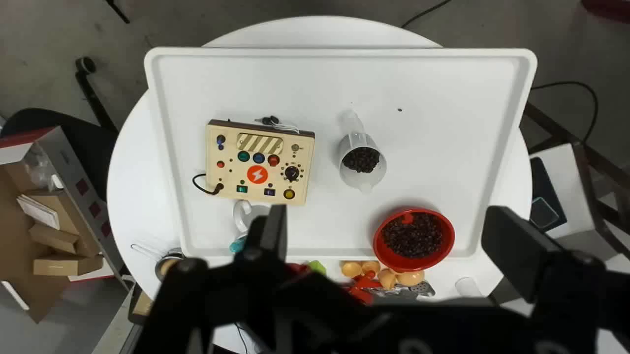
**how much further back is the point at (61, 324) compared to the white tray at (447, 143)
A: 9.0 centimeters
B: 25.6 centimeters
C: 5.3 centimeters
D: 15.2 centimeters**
B

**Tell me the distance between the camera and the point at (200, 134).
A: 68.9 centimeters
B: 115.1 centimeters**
A

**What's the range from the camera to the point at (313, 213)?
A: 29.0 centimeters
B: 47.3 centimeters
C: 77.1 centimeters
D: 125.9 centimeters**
C

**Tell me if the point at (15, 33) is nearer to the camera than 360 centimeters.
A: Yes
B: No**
A

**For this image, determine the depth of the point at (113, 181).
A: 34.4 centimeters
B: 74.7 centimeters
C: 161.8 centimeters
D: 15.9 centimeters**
B

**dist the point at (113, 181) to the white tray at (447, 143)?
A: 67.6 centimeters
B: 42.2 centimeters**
A

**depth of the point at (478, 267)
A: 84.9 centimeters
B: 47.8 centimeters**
A

